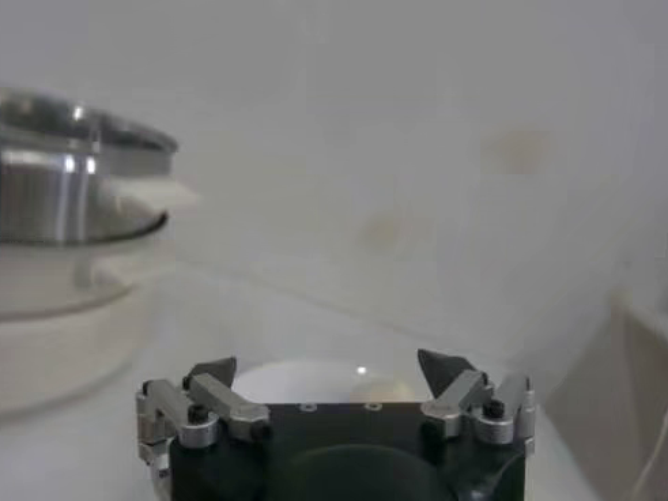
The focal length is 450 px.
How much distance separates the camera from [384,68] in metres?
0.646

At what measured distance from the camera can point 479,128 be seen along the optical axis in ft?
2.115

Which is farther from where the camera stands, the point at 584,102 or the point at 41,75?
the point at 41,75

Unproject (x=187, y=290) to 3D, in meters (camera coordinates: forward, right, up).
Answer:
(0.547, -0.183, -0.050)

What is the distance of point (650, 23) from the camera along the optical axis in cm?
58.9

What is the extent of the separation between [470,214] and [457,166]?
0.072 m

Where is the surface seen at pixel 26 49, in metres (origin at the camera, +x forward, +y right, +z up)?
(0.718, -0.512, 0.334)

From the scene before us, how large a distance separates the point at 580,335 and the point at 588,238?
0.484 feet

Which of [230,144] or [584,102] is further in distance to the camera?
[230,144]

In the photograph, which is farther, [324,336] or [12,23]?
[12,23]

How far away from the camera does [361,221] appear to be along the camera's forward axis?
2.286 ft

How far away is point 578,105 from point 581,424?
47.9cm

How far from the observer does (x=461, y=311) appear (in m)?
0.705

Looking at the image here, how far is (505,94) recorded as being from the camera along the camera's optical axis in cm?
63.1

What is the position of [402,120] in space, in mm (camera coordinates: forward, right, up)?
(657, 97, 188)

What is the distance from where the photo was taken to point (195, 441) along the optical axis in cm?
14.1

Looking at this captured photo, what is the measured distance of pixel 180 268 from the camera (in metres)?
0.584

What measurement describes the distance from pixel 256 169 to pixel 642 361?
639 millimetres

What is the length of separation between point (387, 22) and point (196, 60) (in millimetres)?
296

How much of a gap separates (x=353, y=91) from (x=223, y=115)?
8.06 inches

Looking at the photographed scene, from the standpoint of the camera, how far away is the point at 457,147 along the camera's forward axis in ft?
2.146
